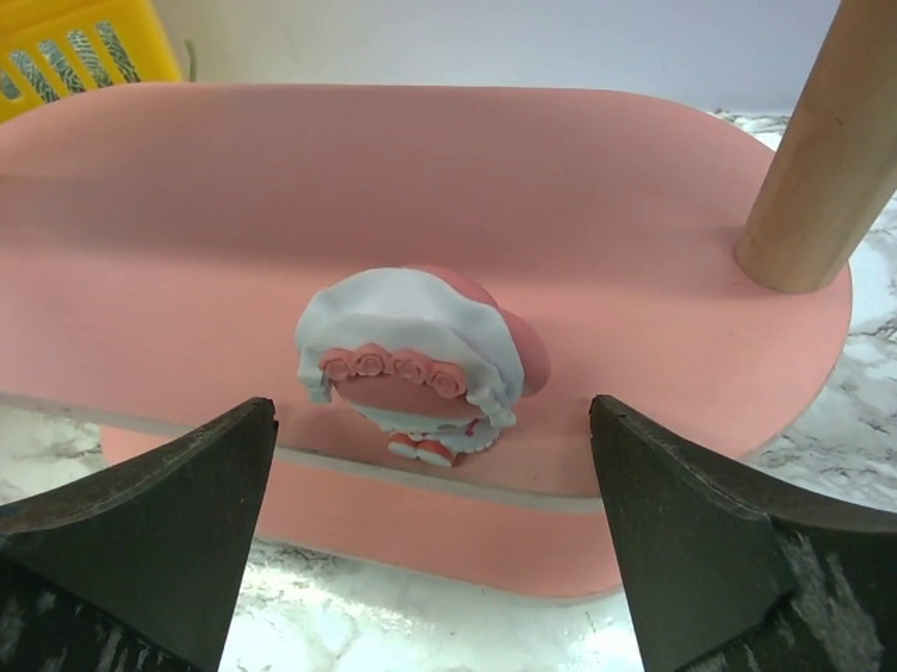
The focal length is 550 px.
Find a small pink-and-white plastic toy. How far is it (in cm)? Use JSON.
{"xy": [418, 349], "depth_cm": 10.7}
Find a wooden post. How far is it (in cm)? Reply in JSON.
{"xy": [830, 182], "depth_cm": 13.7}
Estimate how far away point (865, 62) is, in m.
0.12
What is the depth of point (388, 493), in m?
0.32
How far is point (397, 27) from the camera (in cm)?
51.6
